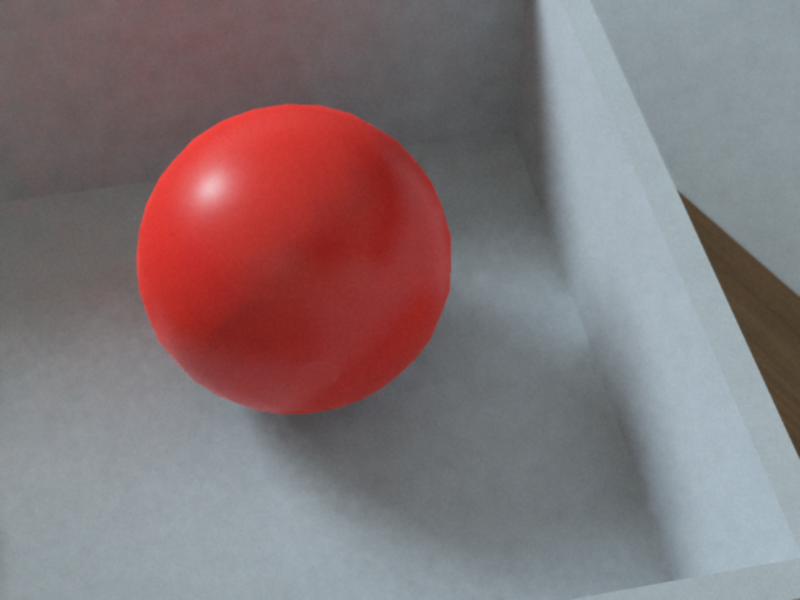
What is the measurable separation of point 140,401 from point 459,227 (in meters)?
0.103

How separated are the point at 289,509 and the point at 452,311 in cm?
7.4

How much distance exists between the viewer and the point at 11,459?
0.317m

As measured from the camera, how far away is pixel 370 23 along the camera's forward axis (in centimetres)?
34.9

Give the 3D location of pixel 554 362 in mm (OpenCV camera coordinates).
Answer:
(41, 16, 336)

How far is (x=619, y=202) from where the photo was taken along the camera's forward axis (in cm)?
29.4

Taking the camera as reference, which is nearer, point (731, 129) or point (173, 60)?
point (173, 60)

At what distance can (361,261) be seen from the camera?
0.904 feet

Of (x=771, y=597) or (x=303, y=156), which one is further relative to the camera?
(x=303, y=156)

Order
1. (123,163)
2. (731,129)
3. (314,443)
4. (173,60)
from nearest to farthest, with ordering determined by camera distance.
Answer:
(314,443) < (173,60) < (123,163) < (731,129)

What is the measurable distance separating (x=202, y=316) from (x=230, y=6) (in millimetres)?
99

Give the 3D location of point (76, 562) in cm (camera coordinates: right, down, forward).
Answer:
(-7.6, 6.2, 29.9)

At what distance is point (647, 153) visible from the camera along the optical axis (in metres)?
0.283

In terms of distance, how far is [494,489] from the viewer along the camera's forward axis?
311mm

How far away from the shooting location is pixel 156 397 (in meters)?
0.329

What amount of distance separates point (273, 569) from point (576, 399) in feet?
0.292

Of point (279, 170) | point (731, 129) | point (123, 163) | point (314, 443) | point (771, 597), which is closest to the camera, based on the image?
point (771, 597)

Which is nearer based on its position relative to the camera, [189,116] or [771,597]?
[771,597]

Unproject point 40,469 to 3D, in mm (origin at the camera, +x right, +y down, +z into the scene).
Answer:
(-89, 42, 315)

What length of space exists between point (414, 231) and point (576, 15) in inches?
2.89

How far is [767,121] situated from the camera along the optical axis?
5.030 ft

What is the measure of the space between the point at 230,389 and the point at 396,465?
49mm

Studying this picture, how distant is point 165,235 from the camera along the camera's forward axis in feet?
0.928
